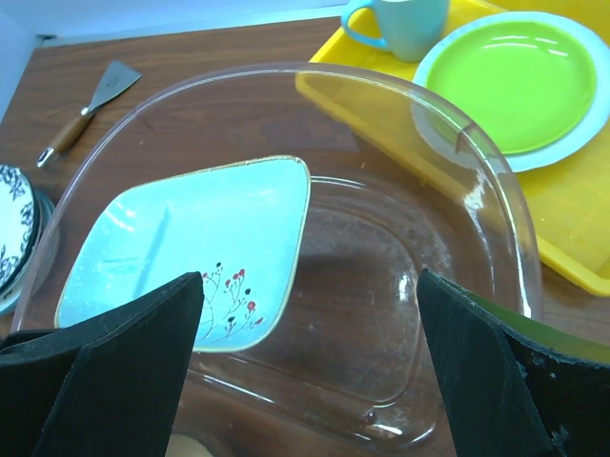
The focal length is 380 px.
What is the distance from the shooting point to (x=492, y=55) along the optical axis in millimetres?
385

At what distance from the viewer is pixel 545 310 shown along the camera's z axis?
33.5 centimetres

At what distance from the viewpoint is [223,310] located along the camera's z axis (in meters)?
0.24

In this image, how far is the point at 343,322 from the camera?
39.3 cm

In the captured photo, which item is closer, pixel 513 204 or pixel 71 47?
pixel 513 204

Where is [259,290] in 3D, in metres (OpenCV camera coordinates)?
(-0.033, 0.035, 0.232)

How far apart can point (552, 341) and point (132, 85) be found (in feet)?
2.31

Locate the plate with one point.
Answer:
(191, 243)

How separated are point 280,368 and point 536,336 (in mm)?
353

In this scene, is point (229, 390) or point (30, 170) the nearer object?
point (229, 390)

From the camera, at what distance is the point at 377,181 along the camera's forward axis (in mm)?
423

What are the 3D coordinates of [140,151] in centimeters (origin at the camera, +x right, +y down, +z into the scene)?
(-17.6, -8.5, 38.2)

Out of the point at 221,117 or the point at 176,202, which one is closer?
the point at 176,202

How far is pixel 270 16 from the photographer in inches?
22.08

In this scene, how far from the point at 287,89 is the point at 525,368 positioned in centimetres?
30.4

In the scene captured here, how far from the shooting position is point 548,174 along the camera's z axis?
36.1cm

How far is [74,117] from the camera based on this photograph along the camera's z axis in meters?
0.65

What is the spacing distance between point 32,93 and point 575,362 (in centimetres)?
93.3
